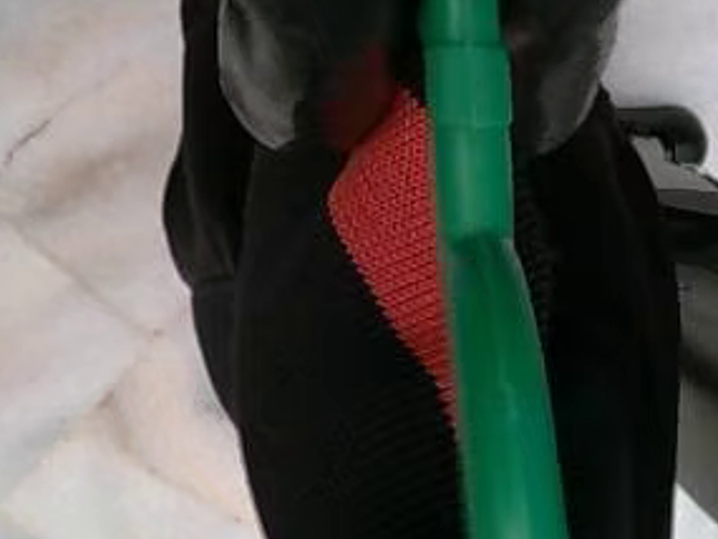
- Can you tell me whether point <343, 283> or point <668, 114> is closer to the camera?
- Point <343, 283>
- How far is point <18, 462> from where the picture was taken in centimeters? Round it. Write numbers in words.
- Ninety-seven centimetres
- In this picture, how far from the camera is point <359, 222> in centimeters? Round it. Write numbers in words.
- Nine centimetres
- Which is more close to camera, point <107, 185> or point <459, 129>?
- Point <459, 129>
